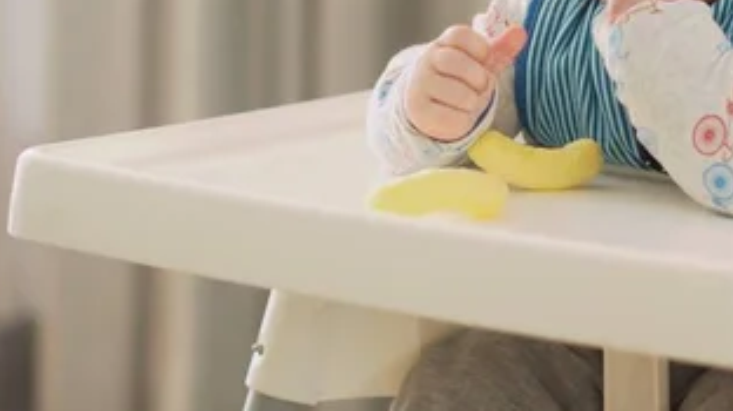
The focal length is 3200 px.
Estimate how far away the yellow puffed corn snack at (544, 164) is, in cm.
142.6
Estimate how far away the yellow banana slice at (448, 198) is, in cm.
135.6
